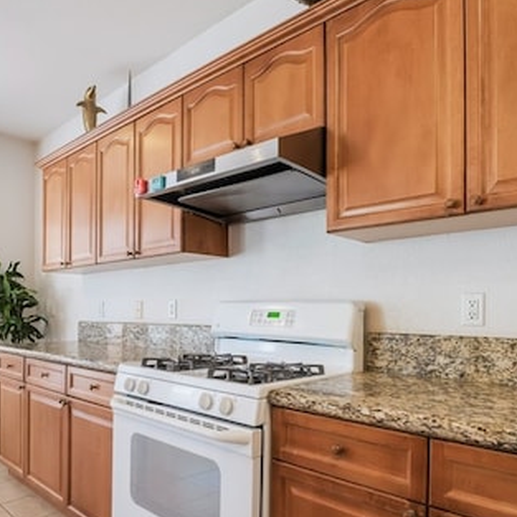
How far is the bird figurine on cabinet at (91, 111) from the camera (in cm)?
286.5
